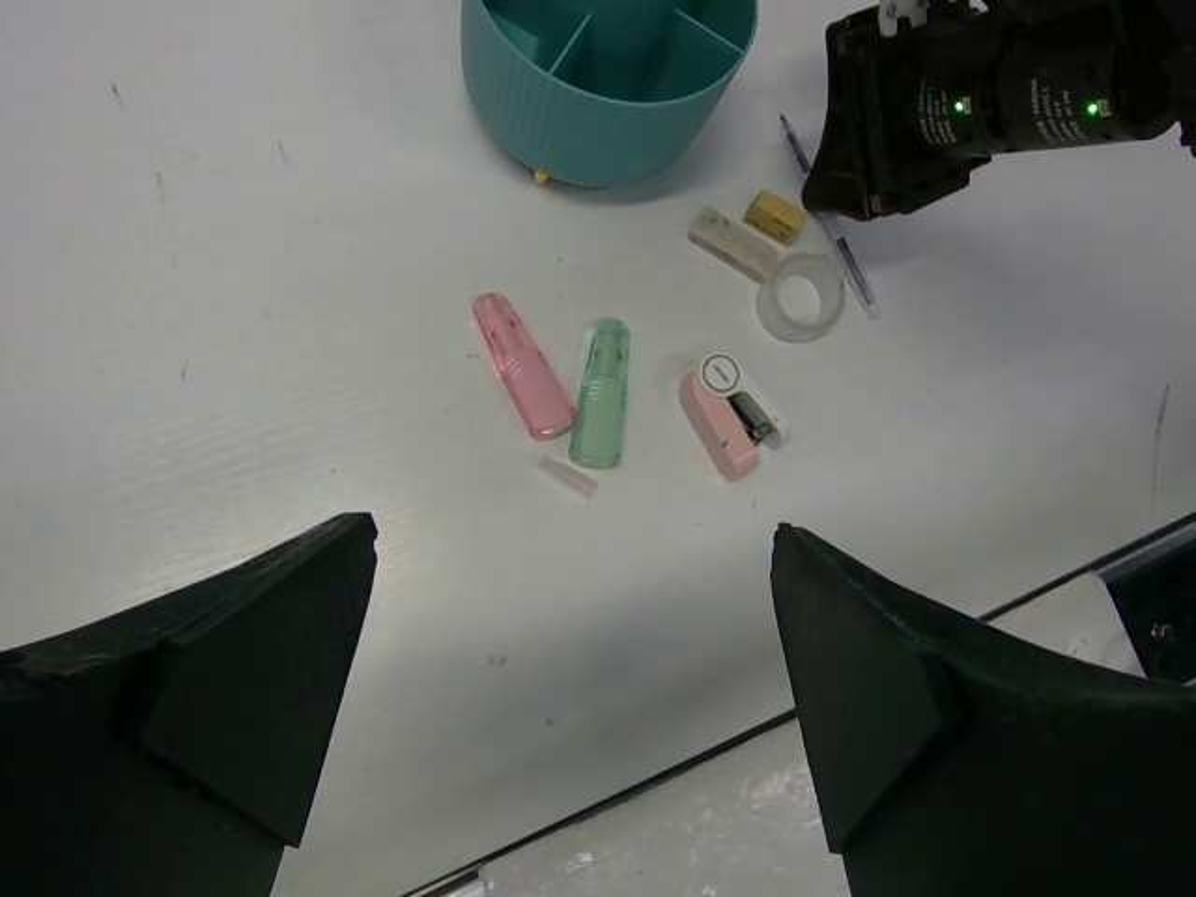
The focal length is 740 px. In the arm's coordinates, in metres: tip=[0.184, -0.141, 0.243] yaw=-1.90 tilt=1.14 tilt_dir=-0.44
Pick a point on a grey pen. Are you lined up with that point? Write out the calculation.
Grey pen: at (828, 223)
Going straight down, the gripper lands at: (475, 596)
Offset right in the picture ≈ 0.210 m
Offset up in the picture ≈ 0.239 m
Picture right, in the arm's axes = (cos(yaw), sin(yaw)) = (cos(-1.90), sin(-1.90)) = (-0.323, -0.946)
Picture up, in the arm's axes = (-sin(yaw), cos(yaw)) = (0.946, -0.323)
Move = offset right · picture right + offset up · picture up = 0.210 · (-0.323, -0.946) + 0.239 · (0.946, -0.323) = (0.158, -0.276) m
Goal = tip + move = (0.184, -0.141) + (0.158, -0.276) = (0.342, -0.417) m
Distance to move = √(0.158² + (-0.276)²) = 0.318 m
Lined up (within 0.02 m)? 0.318 ≥ 0.02, so no
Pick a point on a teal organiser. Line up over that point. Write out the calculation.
Teal organiser: at (658, 66)
Going straight down, the gripper lands at: (475, 596)
Offset right in the picture ≈ 0.077 m
Offset up in the picture ≈ 0.279 m
Picture right, in the arm's axes = (cos(yaw), sin(yaw)) = (cos(-1.90), sin(-1.90)) = (-0.323, -0.946)
Picture up, in the arm's axes = (-sin(yaw), cos(yaw)) = (0.946, -0.323)
Move = offset right · picture right + offset up · picture up = 0.077 · (-0.323, -0.946) + 0.279 · (0.946, -0.323) = (0.239, -0.163) m
Goal = tip + move = (0.184, -0.141) + (0.239, -0.163) = (0.423, -0.304) m
Distance to move = √(0.239² + (-0.163)²) = 0.289 m
Lined up before moving (within 0.02 m)? 0.289 ≥ 0.02, so no
